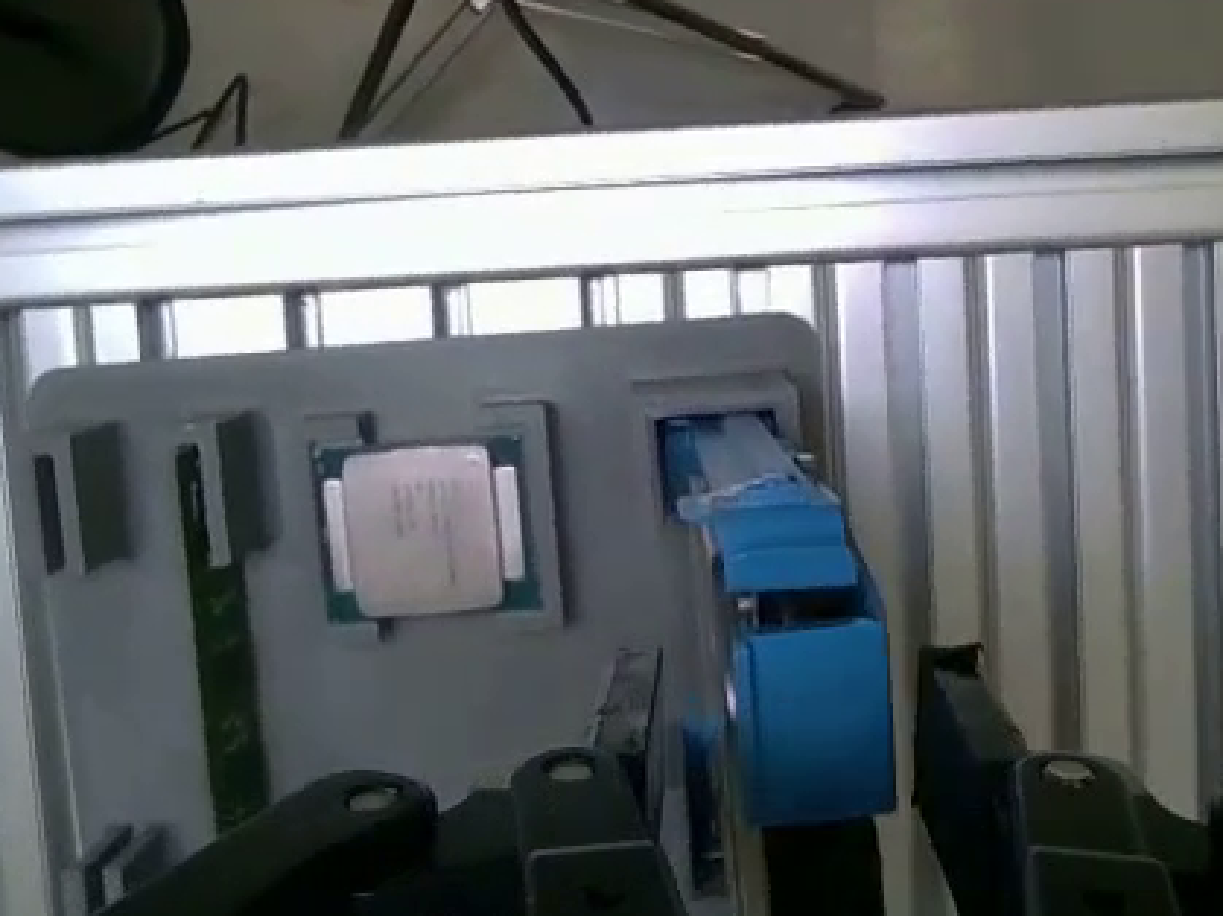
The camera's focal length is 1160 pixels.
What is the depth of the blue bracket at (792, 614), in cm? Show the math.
Actual size ≈ 2.0 cm
Opposite edges: (731, 629), (876, 595)
Size in pixels = sqrt((876 - 731)^2 + (629 - 595)^2) = 149 px
Depth = focal length * actual size / size in pixels = 1160 * 2.0 / 149 = 15.6 cm
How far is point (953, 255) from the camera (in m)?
0.31
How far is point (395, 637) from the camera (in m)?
0.30
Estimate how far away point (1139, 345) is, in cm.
31.4
